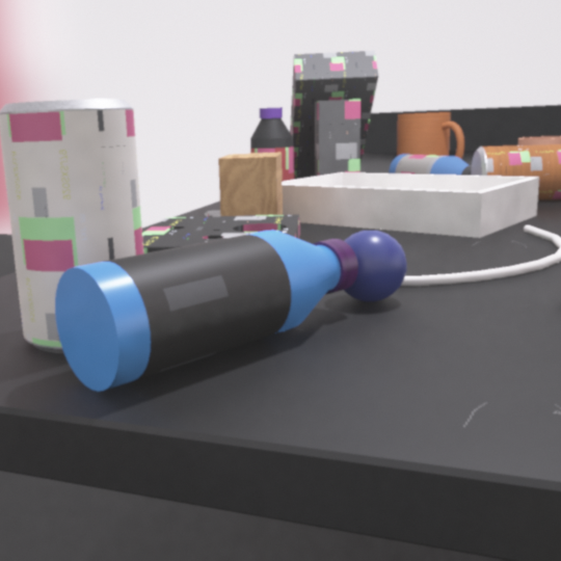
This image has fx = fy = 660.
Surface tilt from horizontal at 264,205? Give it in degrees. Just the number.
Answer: 90
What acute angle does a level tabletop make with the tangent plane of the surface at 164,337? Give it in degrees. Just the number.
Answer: 84
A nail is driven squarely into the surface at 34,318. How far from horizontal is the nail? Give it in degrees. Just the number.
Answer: 0
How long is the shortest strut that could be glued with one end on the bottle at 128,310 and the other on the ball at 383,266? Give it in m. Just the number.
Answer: 0.006
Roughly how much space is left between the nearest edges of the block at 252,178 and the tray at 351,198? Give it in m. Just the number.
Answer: 0.016
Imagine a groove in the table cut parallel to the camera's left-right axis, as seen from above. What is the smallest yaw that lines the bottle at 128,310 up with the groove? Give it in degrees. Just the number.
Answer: 45
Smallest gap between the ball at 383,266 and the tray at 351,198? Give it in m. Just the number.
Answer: 0.214
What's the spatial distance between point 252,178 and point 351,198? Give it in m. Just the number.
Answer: 0.107
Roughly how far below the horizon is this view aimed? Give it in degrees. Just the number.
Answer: 14
